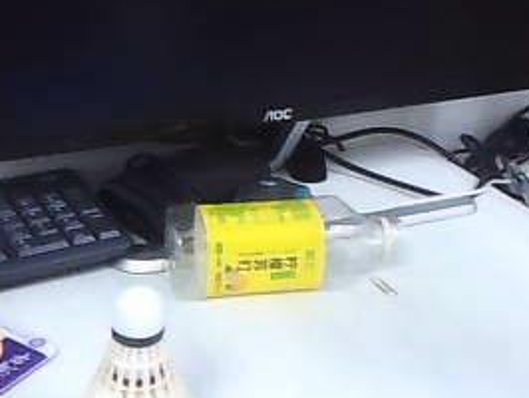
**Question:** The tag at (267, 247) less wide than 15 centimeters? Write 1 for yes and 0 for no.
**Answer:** 1

